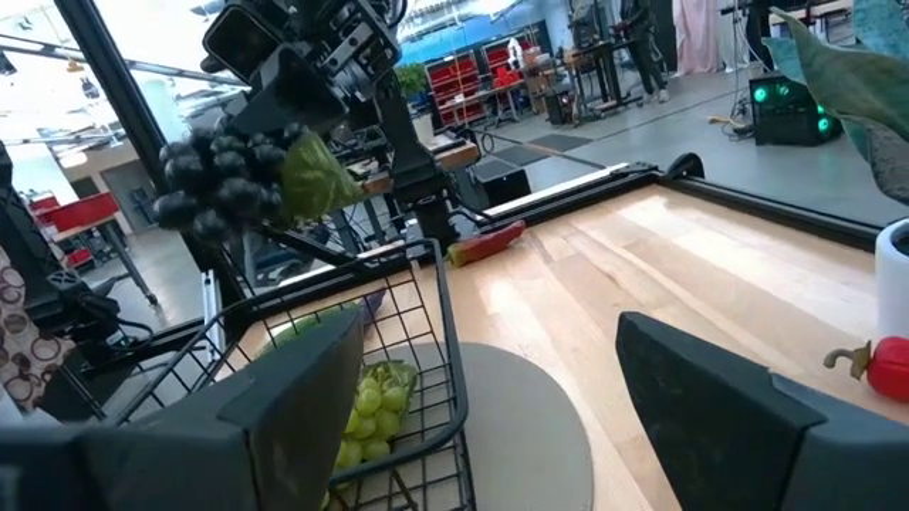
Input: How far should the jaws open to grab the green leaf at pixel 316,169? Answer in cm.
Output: 4.2 cm
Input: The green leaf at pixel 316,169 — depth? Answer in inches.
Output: 10.5 in
